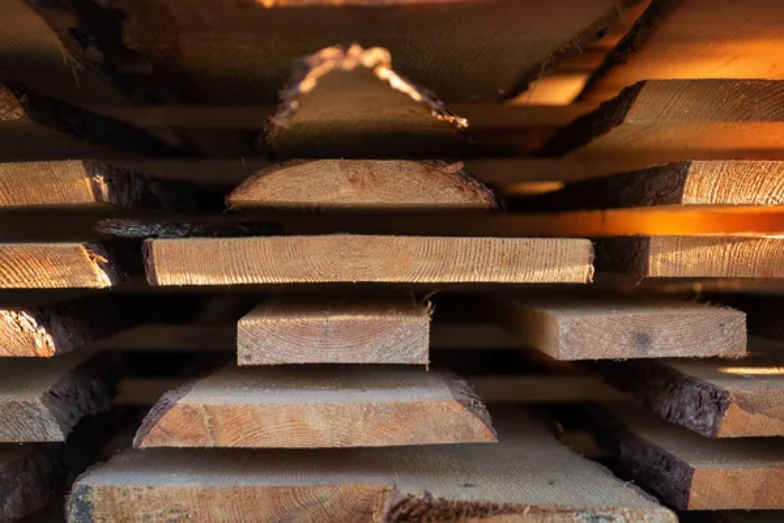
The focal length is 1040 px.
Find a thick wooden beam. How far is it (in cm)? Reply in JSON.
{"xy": [366, 484], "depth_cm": 55.0}
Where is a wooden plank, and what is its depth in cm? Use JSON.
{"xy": [365, 262], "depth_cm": 54.9}
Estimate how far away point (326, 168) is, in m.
0.547
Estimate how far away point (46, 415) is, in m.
0.566
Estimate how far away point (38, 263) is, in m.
0.551
